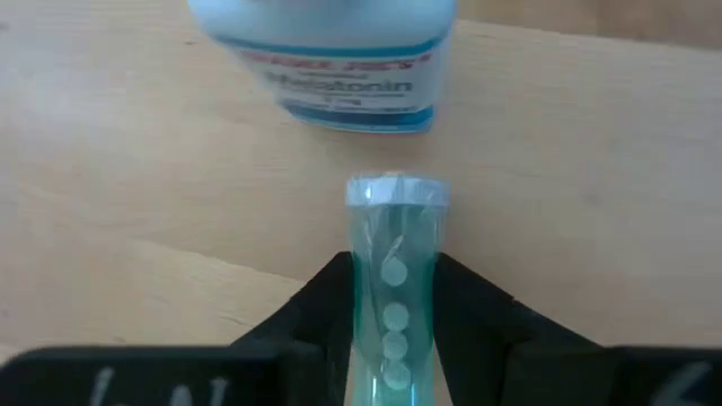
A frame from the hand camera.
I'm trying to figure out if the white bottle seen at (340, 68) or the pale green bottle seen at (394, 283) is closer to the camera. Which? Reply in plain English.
For the white bottle seen at (340, 68) versus the pale green bottle seen at (394, 283), closer to the camera is the white bottle.
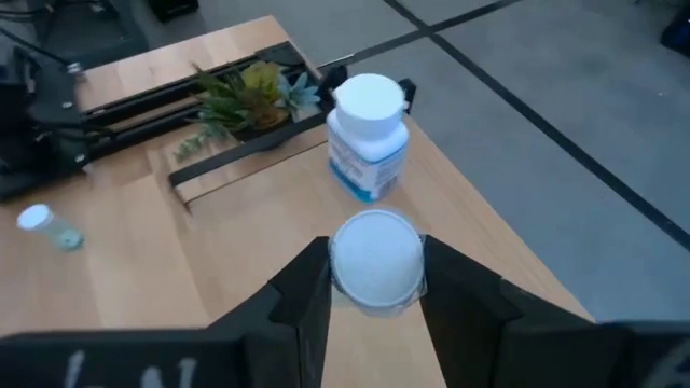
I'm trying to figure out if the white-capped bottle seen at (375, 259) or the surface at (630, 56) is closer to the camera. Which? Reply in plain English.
For the white-capped bottle seen at (375, 259) versus the surface at (630, 56), closer to the camera is the white-capped bottle seen at (375, 259).
